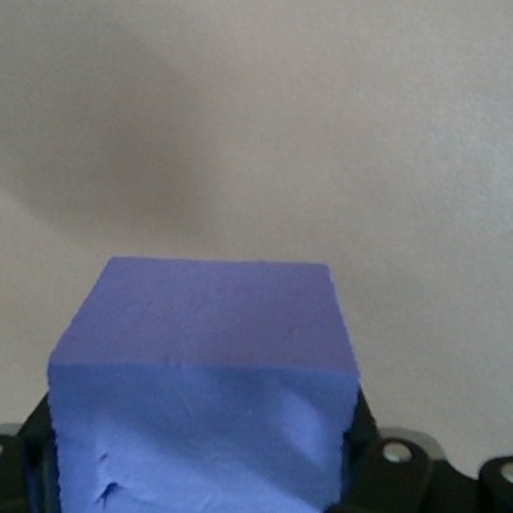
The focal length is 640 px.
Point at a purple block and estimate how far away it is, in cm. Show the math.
Location: (205, 376)
Endpoints: (51, 409), (353, 409)
Size in pixels = 353 - 51 = 302 px
Actual size: about 5.8 cm
Distance from the camera = focal length * actual size / size in pixels = 640 * 5.8 / 302 = 12.3 cm
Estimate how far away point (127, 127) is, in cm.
25.8
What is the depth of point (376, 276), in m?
0.28
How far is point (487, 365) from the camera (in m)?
0.29
